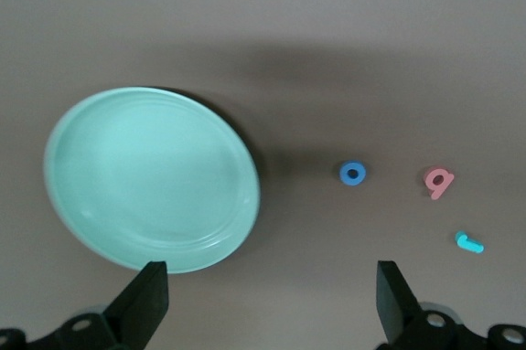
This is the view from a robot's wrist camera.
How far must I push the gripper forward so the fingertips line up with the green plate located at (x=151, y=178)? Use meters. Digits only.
0.189
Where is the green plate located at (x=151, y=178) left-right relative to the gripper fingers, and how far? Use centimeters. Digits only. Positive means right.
-13.4
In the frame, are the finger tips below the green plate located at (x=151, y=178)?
yes
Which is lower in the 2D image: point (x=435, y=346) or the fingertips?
point (x=435, y=346)
